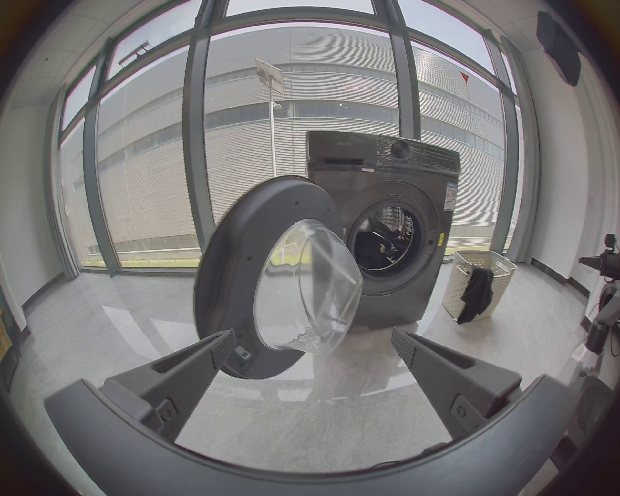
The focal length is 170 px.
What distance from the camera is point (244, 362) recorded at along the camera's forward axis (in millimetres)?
230

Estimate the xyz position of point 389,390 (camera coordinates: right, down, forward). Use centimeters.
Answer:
(30.3, 53.7, 47.1)

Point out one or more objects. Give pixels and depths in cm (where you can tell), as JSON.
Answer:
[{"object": "machine", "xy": [414, 175], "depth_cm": 47.7}, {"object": "basket", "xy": [500, 267]}, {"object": "door", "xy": [252, 259], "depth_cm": 22.3}]

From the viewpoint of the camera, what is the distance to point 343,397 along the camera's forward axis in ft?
1.55

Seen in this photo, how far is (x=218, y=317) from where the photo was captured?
0.20m

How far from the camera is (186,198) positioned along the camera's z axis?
1.08m

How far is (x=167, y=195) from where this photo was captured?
41.58 inches

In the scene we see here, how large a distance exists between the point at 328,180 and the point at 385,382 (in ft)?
2.52

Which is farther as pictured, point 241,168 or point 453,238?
point 453,238

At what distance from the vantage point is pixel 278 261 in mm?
267

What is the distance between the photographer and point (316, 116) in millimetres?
947

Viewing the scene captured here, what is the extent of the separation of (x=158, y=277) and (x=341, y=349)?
5.495 feet

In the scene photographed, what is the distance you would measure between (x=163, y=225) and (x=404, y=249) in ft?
5.71

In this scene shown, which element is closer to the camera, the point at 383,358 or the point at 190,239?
the point at 383,358

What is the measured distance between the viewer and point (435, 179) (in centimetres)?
48.2

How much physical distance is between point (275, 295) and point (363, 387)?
0.57 m

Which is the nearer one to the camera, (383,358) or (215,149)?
(383,358)

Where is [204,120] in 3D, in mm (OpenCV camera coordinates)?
(-744, -908, 892)
